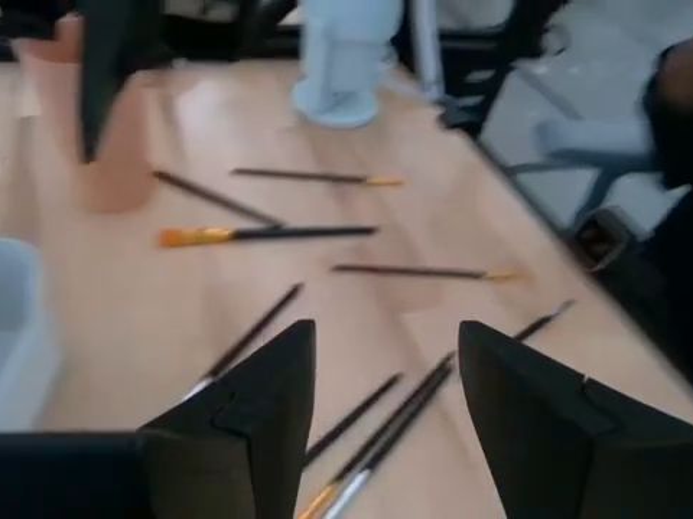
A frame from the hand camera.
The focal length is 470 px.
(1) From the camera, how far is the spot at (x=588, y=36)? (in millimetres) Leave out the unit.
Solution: 3476
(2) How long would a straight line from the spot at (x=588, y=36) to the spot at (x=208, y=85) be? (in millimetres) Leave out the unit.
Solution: 3814
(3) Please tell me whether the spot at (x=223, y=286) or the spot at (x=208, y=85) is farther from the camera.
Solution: spot at (x=208, y=85)
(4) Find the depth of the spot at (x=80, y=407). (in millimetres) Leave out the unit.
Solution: 277
